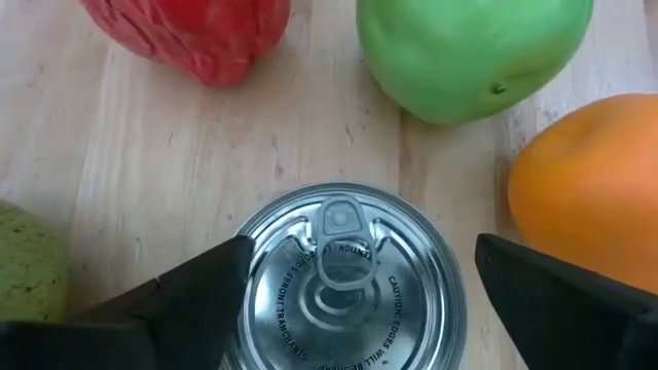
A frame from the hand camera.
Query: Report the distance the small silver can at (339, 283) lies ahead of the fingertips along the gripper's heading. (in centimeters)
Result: Approx. 0.6 centimeters.
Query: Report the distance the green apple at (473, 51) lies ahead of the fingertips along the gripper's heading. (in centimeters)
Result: Approx. 1.2 centimeters.
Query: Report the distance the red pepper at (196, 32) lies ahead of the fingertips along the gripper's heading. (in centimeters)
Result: Approx. 1.2 centimeters.
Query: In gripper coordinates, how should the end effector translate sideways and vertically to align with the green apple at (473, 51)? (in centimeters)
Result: You'd move 3.3 centimeters to the right and 6.0 centimeters up.
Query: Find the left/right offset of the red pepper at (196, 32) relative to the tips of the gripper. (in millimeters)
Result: 51 millimeters to the left, approximately.
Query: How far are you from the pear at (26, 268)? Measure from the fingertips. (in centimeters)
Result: About 9.8 centimeters.
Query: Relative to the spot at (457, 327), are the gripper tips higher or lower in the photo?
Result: In the photo, the gripper tips appear higher than the spot at (457, 327).
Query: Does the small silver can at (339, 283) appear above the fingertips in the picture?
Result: Nope.
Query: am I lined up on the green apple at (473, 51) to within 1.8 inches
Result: nope
